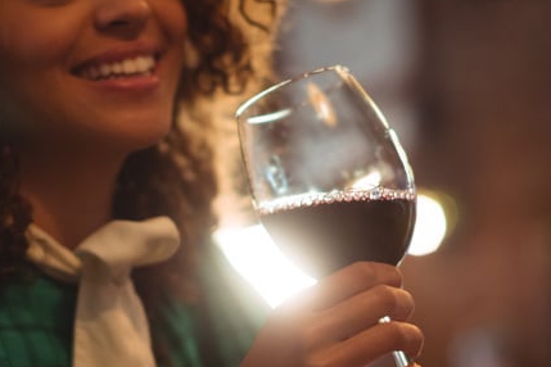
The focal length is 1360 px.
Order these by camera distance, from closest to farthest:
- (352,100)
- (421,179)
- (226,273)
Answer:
(352,100) < (226,273) < (421,179)

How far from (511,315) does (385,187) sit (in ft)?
25.6

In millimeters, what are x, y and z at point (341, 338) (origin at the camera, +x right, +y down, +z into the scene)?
(48, 113, 1003)

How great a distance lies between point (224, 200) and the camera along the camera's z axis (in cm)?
170

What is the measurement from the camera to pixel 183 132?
5.34 feet

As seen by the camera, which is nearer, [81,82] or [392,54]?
[81,82]

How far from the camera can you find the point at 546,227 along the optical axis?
8.74 meters

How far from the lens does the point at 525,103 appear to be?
8899 mm

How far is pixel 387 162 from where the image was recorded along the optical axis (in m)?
1.11

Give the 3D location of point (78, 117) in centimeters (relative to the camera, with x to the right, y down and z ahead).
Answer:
(-19, -6, 132)

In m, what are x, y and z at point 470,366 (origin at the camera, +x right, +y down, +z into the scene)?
(1.14, 1.07, 8.05)

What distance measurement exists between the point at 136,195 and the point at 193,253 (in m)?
0.09

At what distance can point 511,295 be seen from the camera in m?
8.77

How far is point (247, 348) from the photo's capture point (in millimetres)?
1554

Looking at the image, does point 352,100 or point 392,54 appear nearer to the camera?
point 352,100

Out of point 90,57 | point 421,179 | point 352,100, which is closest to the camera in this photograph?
point 352,100

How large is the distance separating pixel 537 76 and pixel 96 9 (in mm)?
7782

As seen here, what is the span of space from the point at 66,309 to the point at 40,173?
0.15m

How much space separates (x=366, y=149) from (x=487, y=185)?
25.9ft

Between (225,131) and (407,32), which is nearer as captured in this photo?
(225,131)

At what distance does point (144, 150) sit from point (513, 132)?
24.7 ft

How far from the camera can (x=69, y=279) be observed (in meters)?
1.36

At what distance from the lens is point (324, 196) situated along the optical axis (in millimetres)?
1095
